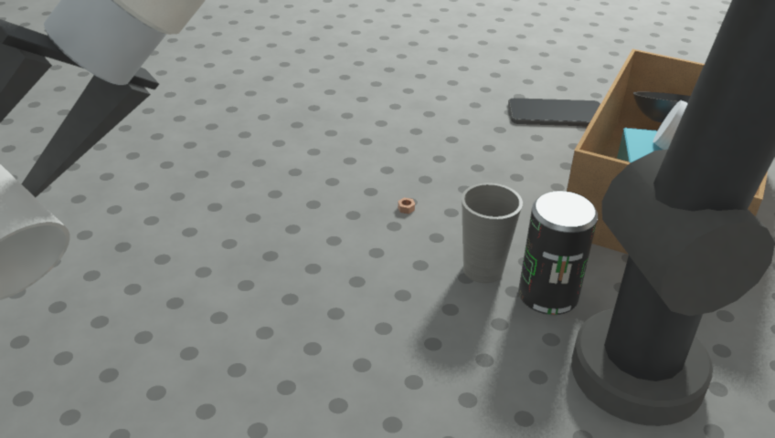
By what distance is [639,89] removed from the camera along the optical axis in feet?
3.665

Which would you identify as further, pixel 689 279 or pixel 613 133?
pixel 613 133

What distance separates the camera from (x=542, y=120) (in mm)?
1152

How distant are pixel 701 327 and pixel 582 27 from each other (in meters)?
0.770

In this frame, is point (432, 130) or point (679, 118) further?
point (432, 130)

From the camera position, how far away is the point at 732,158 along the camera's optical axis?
0.579 metres

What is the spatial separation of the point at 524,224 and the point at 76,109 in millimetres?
594

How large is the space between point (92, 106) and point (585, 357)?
1.620 feet

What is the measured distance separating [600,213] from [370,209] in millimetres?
280

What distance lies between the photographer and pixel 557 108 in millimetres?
1182

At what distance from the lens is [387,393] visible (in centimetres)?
74.9

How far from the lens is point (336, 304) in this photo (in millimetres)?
845

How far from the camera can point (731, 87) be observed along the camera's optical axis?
1.827ft

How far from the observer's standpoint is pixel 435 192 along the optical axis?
3.326ft

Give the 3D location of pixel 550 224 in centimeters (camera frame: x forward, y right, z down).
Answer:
(76.9, 16.1, 0.6)

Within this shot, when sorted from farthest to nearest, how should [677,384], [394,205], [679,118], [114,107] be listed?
[394,205] → [679,118] → [677,384] → [114,107]

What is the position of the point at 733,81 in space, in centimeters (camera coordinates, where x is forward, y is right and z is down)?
(55.5, 24.6, -9.8)
